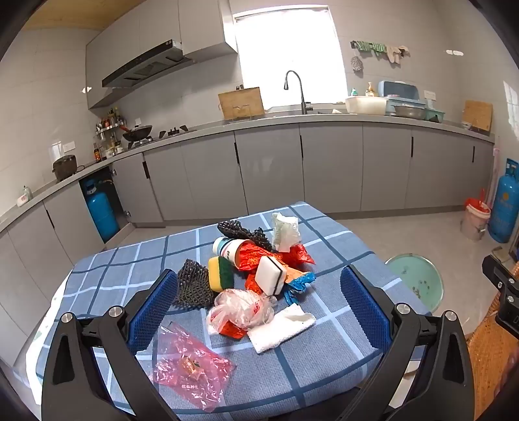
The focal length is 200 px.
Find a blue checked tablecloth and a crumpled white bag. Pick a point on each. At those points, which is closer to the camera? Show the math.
Blue checked tablecloth: pixel (324, 350), depth ≈ 24.1 cm
Crumpled white bag: pixel (285, 232), depth ≈ 37.2 cm
Comparison: 24.1 < 37.2
Answer: blue checked tablecloth
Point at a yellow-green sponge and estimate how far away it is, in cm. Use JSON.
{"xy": [221, 274], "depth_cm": 36.1}
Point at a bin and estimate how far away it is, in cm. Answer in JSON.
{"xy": [415, 282], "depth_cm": 47.9}
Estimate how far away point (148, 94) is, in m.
1.682
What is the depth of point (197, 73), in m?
1.545
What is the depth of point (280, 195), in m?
1.414
